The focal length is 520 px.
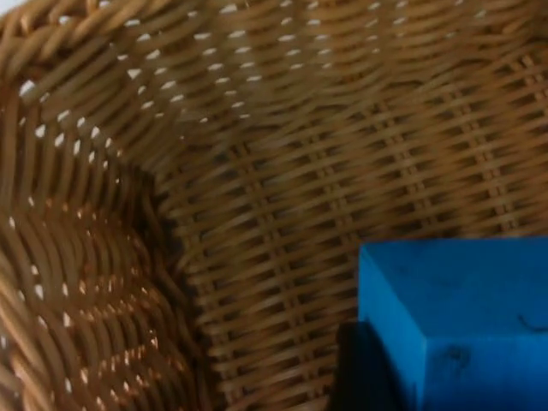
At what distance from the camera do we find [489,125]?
6.56 inches

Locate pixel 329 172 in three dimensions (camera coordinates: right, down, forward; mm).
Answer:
(16, -14, 166)

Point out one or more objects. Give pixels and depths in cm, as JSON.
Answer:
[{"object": "blue cube", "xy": [462, 317], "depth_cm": 9.1}, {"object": "wall", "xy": [95, 282], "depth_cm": 13.5}]

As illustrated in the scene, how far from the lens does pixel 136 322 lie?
144 millimetres

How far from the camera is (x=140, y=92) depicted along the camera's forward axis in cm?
14.3

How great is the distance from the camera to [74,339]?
121 mm

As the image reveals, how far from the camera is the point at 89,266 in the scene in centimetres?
13.4

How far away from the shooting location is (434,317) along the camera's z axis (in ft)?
0.30

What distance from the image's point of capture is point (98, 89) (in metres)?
0.14

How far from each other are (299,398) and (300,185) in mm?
64

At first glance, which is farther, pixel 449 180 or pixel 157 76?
pixel 449 180

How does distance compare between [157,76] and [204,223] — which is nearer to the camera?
[157,76]

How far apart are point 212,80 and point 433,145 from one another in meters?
0.07

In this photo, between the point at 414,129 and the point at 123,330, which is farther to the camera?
the point at 414,129

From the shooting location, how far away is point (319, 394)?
155mm

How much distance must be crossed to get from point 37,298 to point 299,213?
0.08m

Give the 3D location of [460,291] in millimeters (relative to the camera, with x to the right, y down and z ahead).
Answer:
(34, 14, 98)

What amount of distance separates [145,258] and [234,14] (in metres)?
0.07
